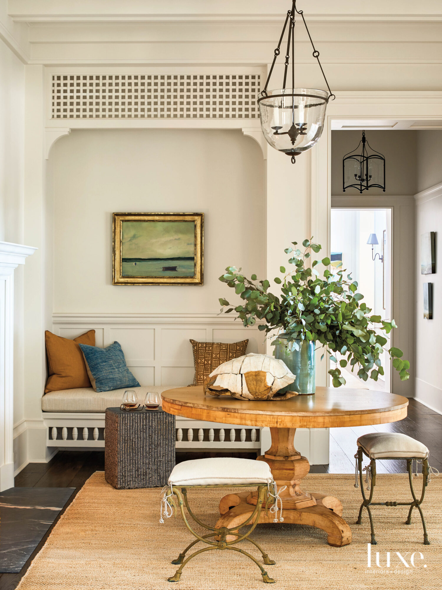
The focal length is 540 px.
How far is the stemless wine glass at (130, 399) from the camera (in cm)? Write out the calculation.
Opposite edges: (130, 389), (130, 409)
True span ≈ 12.3 cm
Apparent span = 409 − 389 = 20 px
Depth = focal length × true span / apparent span = 540 × 12.3 / 20 = 332.1 cm
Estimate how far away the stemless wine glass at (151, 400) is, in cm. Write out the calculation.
Opposite edges: (152, 391), (152, 409)
True span ≈ 11.2 cm
Apparent span = 409 − 391 = 18 px
Depth = focal length × true span / apparent span = 540 × 11.2 / 18 = 336.0 cm
